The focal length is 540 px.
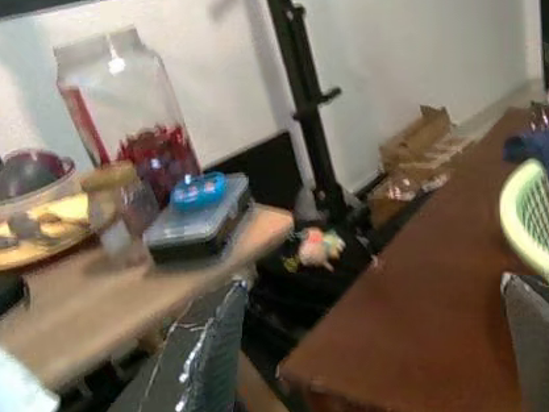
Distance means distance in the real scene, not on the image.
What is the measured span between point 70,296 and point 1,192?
326 millimetres

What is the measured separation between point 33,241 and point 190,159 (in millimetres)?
264

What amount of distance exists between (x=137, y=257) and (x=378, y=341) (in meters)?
0.339

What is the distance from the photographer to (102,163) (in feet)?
2.277

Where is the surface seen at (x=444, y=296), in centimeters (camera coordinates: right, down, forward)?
(15.2, 8.1, 46.3)

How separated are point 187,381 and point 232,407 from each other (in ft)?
0.071

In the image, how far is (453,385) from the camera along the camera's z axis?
0.371 m

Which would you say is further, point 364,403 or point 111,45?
point 111,45

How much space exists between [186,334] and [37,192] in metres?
0.879

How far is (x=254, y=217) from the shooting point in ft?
2.205

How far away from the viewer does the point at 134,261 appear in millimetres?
664

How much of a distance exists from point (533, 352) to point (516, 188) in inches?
14.38

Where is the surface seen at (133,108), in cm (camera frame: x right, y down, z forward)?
(-17.1, -12.0, 68.1)

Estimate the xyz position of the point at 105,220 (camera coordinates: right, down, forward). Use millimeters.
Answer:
(-195, 17, 653)

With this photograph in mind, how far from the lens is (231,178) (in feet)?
2.246

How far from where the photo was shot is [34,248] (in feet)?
2.534

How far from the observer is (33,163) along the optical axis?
3.061 ft

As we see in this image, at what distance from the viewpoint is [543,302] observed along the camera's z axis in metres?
0.091

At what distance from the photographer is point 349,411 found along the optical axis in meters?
0.397

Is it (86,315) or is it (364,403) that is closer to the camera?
(364,403)
